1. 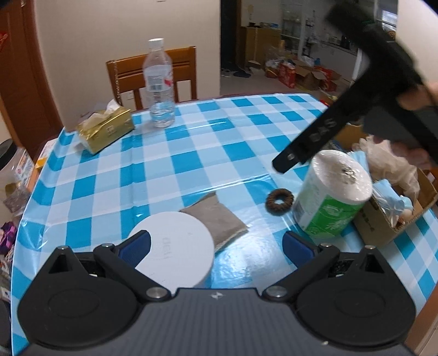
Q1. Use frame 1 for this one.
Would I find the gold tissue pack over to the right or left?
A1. left

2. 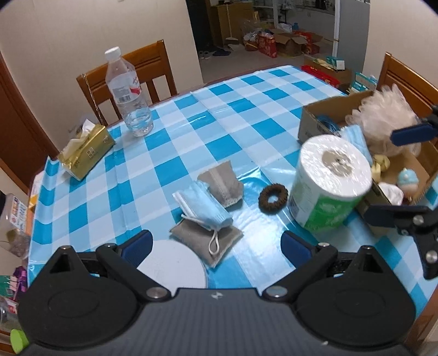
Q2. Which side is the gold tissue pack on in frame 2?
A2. left

